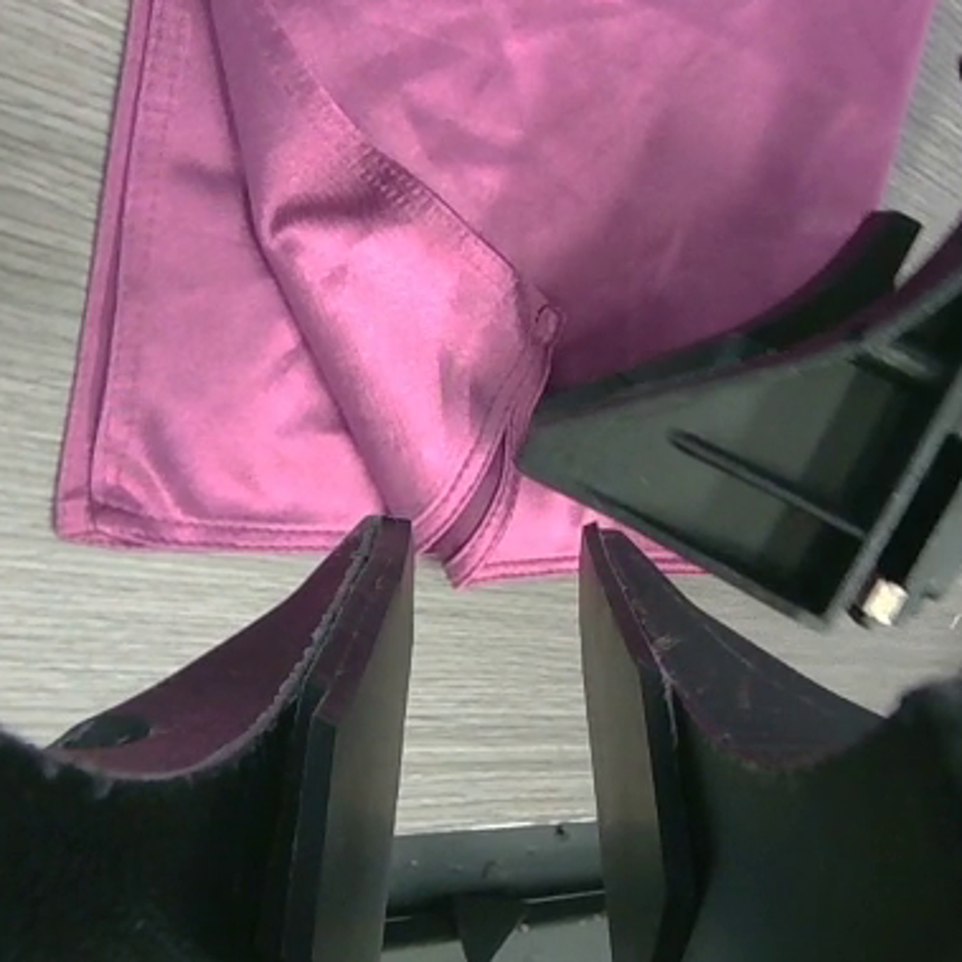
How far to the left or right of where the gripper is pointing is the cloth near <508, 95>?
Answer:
0.3 centimetres right, roughly.
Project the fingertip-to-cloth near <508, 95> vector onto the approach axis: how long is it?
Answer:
Still 14.3 centimetres.
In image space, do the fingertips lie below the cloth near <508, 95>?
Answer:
Yes.
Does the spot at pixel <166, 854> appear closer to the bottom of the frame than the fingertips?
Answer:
Yes.
